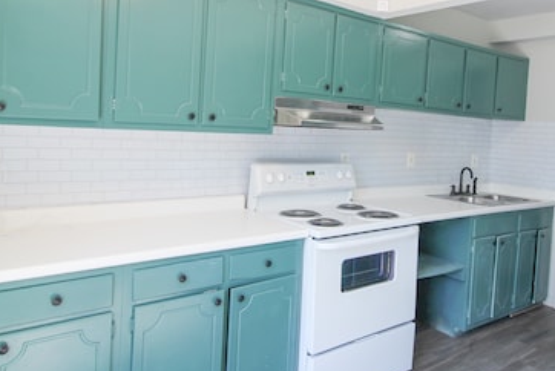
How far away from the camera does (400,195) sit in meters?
3.59

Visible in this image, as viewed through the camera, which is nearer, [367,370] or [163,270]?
[163,270]

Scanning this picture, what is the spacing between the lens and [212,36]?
2.29m

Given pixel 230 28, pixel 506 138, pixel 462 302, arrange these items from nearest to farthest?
pixel 230 28, pixel 462 302, pixel 506 138

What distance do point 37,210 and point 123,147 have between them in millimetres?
459

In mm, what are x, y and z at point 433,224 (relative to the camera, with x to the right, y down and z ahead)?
(1205, 299, 3472)

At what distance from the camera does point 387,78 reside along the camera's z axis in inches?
118

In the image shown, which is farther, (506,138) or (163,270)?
(506,138)

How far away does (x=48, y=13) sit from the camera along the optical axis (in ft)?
6.27

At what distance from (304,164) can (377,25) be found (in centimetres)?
102

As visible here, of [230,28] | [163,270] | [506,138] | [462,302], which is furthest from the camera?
[506,138]

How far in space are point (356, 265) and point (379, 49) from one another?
1.39 m

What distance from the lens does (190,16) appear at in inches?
87.2

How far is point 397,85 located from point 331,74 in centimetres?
59

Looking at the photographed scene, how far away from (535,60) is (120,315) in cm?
388

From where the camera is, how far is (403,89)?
309cm

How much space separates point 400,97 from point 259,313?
1733mm

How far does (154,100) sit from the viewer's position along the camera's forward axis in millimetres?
2190

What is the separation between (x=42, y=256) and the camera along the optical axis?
1771 millimetres

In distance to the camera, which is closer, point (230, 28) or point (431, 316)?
point (230, 28)

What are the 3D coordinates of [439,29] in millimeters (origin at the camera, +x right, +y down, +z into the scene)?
(1324, -1273, 3578)

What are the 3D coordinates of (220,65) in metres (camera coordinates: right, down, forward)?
(-0.28, -0.60, 2.33)

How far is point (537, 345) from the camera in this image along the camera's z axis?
3.17 meters
